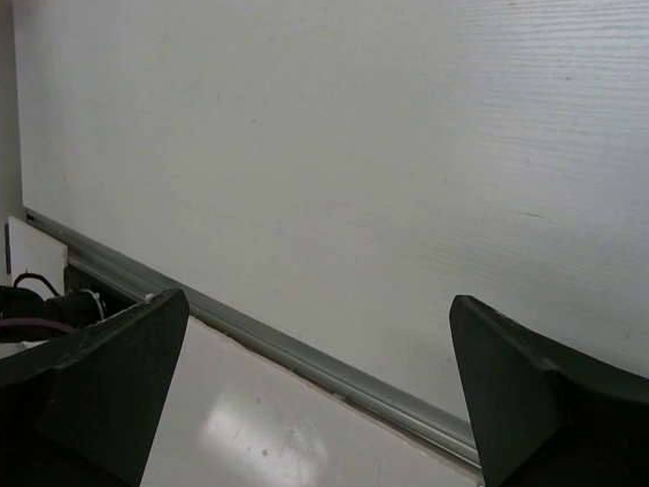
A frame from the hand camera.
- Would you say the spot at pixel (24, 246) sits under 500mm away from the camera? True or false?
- False
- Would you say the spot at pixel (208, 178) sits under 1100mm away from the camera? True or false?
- True
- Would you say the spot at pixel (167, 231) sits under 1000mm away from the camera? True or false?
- True
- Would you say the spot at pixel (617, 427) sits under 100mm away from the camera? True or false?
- True
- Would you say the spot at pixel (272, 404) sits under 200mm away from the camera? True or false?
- False
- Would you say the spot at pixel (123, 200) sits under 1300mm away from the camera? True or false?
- True
